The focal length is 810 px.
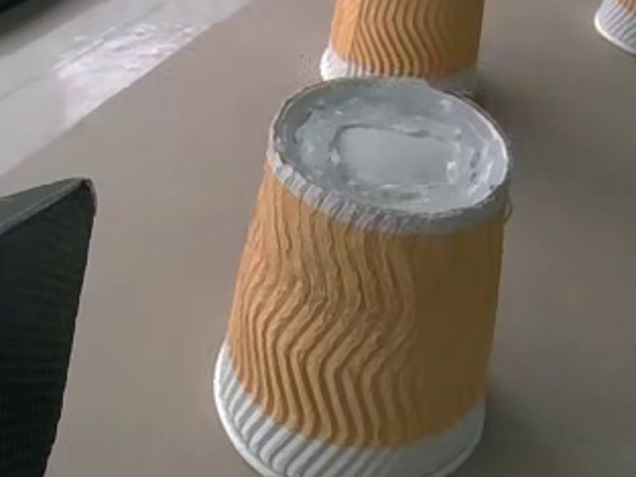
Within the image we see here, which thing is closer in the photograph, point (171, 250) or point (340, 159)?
point (340, 159)

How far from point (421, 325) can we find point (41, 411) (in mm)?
106

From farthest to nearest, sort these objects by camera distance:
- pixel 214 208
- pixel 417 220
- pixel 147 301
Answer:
pixel 214 208 > pixel 147 301 > pixel 417 220

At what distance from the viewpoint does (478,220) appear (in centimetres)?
16.7

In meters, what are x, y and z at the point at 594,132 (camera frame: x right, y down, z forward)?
(0.115, -0.044, 0.333)

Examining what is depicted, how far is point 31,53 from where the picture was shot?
338 mm

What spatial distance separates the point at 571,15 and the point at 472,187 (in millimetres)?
288

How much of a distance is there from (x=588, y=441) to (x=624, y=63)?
0.23 m

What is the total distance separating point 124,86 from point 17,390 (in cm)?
26.4

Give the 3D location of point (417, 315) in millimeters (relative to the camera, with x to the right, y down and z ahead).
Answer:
(21, 16, 175)

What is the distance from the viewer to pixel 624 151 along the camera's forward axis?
1.066 ft

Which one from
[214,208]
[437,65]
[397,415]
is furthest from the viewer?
[437,65]

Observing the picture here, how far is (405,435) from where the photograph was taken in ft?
0.64

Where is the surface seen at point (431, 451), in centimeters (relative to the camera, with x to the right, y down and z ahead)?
(2.8, 5.2, 20.2)

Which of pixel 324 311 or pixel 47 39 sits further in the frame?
pixel 47 39

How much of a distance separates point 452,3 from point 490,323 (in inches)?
5.94

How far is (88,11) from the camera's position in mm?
371

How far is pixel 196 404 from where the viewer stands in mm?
214

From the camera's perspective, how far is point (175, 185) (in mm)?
280

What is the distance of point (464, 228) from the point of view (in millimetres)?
166

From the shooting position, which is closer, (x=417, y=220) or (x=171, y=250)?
(x=417, y=220)

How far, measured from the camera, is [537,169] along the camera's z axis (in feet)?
1.01

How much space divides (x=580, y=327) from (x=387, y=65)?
0.13m
